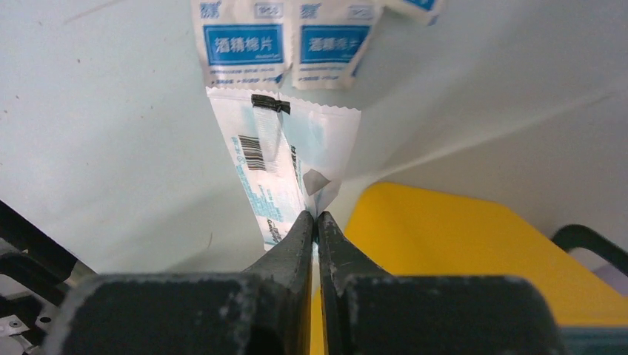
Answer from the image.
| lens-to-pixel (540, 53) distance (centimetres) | 20.9 |
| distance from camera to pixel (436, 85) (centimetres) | 20.4 |
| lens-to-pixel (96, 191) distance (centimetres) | 18.9 |
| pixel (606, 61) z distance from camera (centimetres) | 22.4 |
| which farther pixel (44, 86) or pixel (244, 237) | pixel (244, 237) |
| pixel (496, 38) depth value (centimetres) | 19.6 |
